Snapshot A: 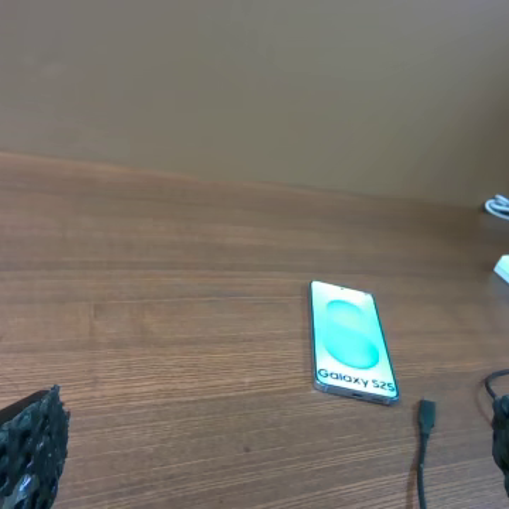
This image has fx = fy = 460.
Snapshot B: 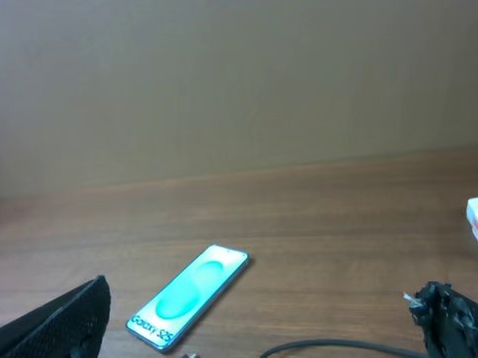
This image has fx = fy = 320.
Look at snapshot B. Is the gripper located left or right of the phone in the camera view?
Right.
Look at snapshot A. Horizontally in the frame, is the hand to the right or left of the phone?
Left.
